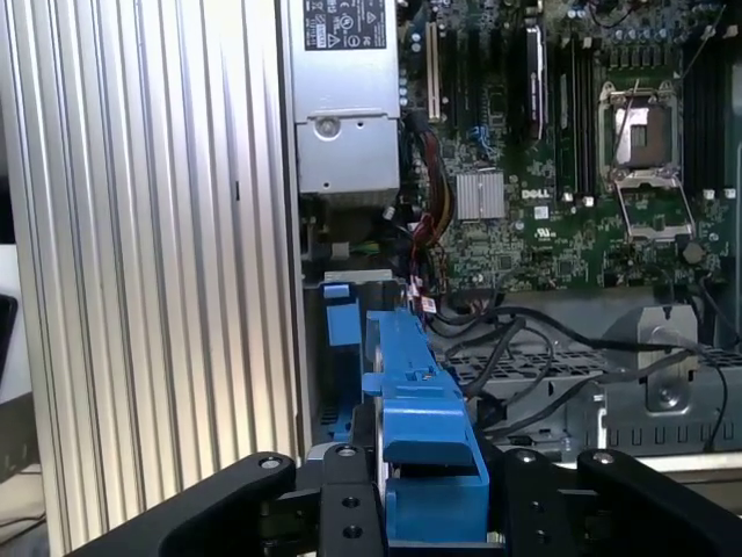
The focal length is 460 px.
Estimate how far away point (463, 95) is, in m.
0.44
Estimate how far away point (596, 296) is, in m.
0.46
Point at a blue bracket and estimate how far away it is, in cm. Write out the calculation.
Position in the image: (438, 504)
Opposite edges: (382, 434), (468, 419)
Size in the image = √((468 − 382)² + (434 − 419)²) = 87 px
True size ≈ 2.1 cm
Distance = focal length × true size / size in the image = 460 × 2.1 / 87 = 11.1 cm
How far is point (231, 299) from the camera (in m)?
0.48
